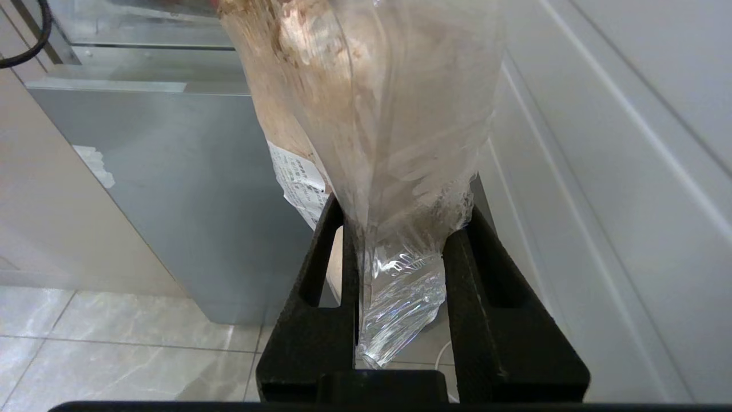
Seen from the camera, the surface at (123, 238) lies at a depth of ninety-one centimetres.
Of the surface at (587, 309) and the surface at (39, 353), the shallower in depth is the surface at (587, 309).
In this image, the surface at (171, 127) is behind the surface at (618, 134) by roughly thirty-six centimetres.
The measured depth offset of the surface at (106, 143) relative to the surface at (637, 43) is forty centimetres.
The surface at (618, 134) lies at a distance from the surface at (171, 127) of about fifty-five centimetres.
